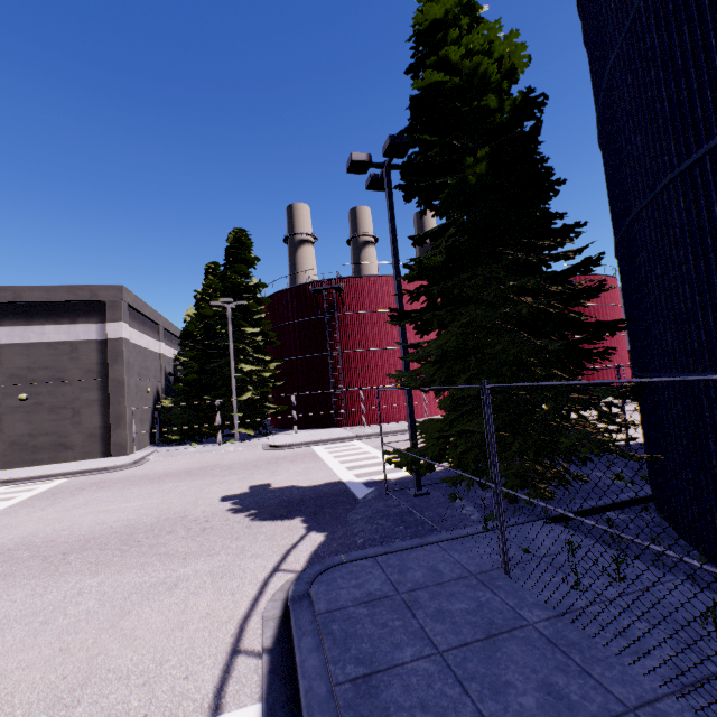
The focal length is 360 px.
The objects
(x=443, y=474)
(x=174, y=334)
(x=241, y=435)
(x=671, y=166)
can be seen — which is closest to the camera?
(x=671, y=166)

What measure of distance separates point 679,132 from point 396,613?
806 centimetres

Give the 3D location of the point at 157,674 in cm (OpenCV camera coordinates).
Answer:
(-252, 397, 450)

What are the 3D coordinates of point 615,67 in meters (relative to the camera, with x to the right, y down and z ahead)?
(4.98, -5.64, 6.95)

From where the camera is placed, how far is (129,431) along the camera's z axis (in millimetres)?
22828

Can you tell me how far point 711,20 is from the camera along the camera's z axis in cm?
464

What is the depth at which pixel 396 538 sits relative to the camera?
299 inches

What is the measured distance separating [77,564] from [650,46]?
48.1 feet

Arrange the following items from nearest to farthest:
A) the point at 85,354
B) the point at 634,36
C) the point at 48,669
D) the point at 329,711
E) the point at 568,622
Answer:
the point at 329,711 → the point at 568,622 → the point at 48,669 → the point at 634,36 → the point at 85,354

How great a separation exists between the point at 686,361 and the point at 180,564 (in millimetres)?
10066

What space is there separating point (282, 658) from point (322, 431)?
21484 mm

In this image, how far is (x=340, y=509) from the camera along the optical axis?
9992 millimetres

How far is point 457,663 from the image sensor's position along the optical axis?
3.92m

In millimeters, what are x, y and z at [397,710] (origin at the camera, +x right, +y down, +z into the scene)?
(369, 3367, 3426)

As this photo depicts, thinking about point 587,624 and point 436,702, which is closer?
point 436,702

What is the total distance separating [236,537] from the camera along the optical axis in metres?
8.66

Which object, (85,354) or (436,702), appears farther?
(85,354)

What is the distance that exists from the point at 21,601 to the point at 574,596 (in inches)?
368

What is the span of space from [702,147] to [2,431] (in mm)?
31259

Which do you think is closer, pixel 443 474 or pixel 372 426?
pixel 443 474

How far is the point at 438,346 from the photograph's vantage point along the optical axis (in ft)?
29.1

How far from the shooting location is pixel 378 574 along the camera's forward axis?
5910mm

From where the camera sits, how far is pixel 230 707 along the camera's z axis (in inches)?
155
